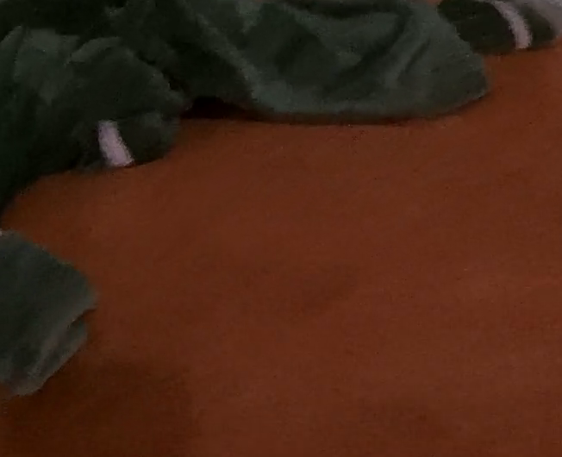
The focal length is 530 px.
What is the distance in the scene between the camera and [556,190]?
367mm

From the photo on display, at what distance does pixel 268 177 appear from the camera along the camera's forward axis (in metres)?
0.405

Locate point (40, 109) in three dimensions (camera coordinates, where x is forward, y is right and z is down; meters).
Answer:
(0.413, -0.201, -0.110)

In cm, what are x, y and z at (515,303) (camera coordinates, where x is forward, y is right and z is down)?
(28.4, 13.4, 3.9)

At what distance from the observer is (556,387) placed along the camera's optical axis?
9.44 inches

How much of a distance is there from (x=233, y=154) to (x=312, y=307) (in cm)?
18.5

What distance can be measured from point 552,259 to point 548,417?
12.0 cm

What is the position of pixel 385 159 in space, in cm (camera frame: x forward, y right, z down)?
(41.2, 8.0, -5.6)

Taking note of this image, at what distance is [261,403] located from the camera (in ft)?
0.833

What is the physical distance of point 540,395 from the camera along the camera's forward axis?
237mm

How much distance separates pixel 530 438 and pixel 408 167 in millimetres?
232

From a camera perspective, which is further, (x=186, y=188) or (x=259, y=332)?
(x=186, y=188)

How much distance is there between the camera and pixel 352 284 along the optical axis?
308 millimetres

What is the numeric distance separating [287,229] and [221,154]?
0.391 ft

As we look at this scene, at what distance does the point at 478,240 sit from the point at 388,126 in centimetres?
16.4

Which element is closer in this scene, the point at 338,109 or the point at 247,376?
the point at 247,376

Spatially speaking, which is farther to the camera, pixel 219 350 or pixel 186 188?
pixel 186 188

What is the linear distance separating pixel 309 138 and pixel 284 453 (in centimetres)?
28.3

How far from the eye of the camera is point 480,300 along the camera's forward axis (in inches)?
11.35

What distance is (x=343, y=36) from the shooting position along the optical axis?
51.0 centimetres

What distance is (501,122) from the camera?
449mm
